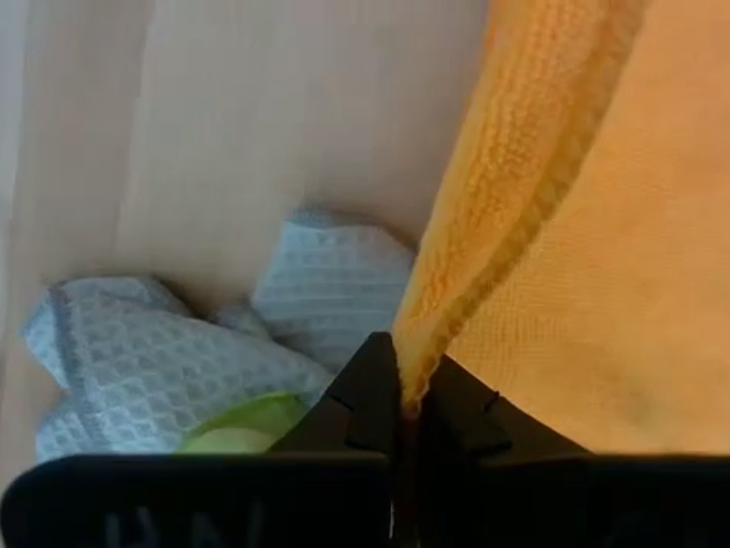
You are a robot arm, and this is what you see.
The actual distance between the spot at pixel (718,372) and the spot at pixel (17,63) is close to 0.287 m.
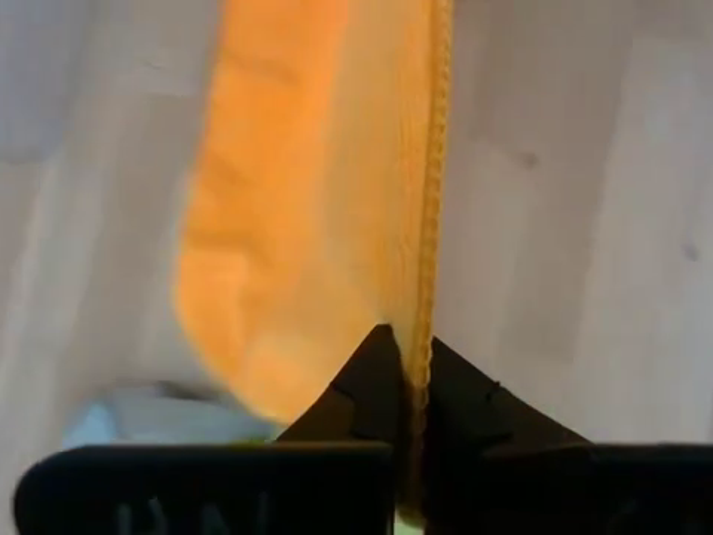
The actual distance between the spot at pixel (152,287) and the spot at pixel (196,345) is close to 0.049 m.
